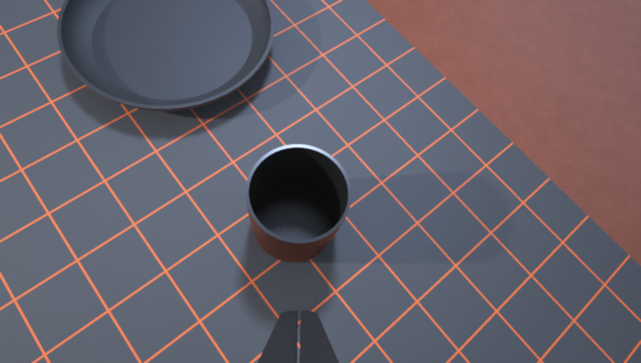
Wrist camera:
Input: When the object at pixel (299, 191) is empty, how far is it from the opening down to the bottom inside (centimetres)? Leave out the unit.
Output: 4.6
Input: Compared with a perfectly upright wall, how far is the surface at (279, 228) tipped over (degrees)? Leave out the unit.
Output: 90
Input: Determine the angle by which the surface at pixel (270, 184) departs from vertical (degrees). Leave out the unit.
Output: 2
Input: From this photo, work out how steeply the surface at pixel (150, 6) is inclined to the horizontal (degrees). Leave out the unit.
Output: 0
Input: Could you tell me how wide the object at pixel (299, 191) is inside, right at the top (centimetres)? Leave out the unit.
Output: 4.8
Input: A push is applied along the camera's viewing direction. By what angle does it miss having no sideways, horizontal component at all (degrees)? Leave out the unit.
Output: 24
